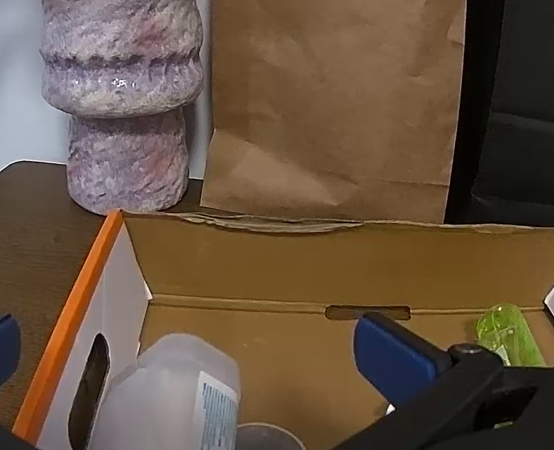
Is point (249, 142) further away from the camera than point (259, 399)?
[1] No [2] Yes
2

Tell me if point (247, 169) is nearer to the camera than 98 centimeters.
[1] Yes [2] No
1

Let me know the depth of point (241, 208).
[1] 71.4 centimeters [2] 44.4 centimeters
2

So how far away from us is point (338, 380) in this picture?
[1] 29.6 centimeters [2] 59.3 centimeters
1

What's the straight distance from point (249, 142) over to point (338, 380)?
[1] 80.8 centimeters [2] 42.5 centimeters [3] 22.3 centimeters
3

